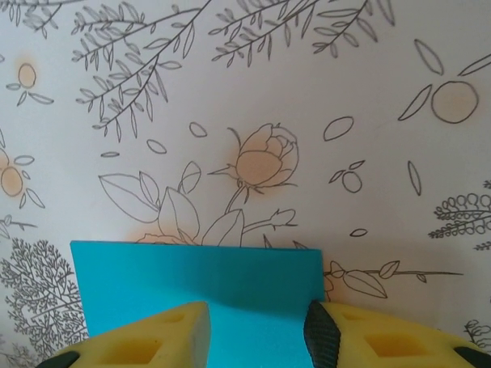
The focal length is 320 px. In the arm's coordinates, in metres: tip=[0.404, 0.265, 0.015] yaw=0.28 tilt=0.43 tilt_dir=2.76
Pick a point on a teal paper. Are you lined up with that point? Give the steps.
Teal paper: pixel (257, 291)
Going straight down, the gripper lands at: (268, 308)
Offset right in the image ≈ -0.004 m
Offset up in the image ≈ 0.005 m
Image right, in the arm's axes = (cos(yaw), sin(yaw)) = (cos(0.28), sin(0.28)) = (0.961, 0.276)
Image up, in the arm's axes = (-sin(yaw), cos(yaw)) = (-0.276, 0.961)
Move = offset right × image right + offset up × image up = -0.004 × (0.961, 0.276) + 0.005 × (-0.276, 0.961) = (-0.005, 0.004) m
Goal = tip + move = (0.404, 0.265) + (-0.005, 0.004) = (0.399, 0.269) m
Distance to move = √((-0.005)² + 0.004²) = 0.006 m
Lined up (within 0.02 m)? 0.006 < 0.02, so yes
